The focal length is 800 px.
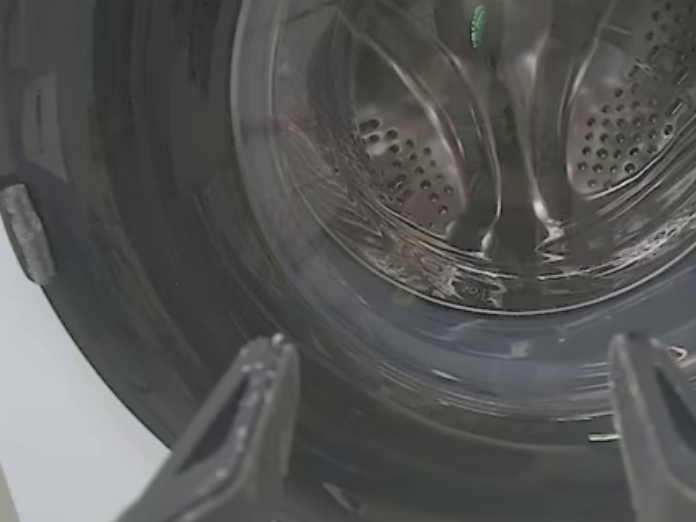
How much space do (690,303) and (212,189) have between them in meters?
0.260

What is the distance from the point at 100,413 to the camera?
461mm

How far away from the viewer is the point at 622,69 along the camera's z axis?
0.404 m

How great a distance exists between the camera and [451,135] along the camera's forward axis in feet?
1.418

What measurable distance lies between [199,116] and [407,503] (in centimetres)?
22.7

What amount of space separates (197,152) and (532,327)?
0.674 ft

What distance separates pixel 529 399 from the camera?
432mm

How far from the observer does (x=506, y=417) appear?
1.413 ft

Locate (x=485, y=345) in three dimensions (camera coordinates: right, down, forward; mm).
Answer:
(78, 48, 447)

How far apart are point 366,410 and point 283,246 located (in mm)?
98

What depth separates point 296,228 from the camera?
0.418 m

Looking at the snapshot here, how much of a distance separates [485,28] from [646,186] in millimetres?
124

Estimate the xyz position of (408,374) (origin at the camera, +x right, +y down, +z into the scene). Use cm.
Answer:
(3.4, 6.2, 43.7)

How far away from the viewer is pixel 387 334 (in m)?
0.440

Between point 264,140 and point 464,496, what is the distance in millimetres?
215

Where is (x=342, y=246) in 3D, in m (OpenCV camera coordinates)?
(-0.002, -0.008, 0.436)

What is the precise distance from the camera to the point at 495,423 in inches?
16.94

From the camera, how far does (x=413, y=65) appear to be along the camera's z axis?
1.367 feet
